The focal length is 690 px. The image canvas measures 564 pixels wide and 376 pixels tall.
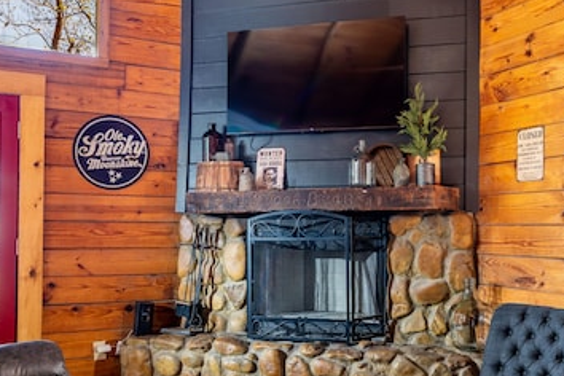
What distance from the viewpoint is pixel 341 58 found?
4273mm

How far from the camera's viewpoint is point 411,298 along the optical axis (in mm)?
3946

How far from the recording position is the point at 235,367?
4083 mm

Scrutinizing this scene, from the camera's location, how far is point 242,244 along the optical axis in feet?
14.4

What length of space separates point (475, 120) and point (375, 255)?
1.00m

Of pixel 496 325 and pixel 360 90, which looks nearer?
pixel 496 325

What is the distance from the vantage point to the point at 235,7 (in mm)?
4666

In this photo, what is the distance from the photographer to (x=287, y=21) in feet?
14.8

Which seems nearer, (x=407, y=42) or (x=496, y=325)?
(x=496, y=325)

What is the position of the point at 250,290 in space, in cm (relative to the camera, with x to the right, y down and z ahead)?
(-19, 64, 425)

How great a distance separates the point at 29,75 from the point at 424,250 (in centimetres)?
266

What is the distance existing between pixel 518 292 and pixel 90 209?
2.75 m

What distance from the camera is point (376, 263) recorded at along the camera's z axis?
4098 millimetres

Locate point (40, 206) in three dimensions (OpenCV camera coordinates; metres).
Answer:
(-1.51, 0.12, 4.41)

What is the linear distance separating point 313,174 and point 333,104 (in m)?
0.45

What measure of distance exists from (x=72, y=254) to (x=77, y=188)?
1.40 feet

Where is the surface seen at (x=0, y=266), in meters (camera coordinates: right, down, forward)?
(-1.73, 0.49, 4.33)

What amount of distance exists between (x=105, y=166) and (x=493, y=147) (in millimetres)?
2488

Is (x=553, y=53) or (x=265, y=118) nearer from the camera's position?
(x=553, y=53)

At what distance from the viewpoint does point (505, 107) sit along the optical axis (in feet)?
12.5

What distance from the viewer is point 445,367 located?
3615mm
